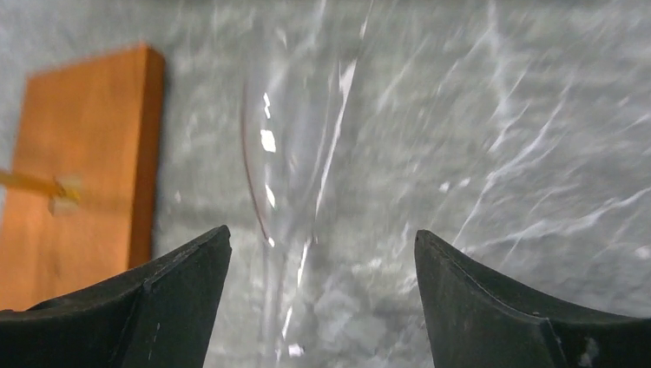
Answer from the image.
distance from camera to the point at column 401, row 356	19 cm.
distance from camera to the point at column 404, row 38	23 cm.
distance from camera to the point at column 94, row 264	24 cm.
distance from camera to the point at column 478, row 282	9 cm.
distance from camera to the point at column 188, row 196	25 cm.
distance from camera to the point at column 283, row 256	22 cm.
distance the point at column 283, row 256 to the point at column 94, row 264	12 cm.
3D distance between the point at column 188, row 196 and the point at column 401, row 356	17 cm.
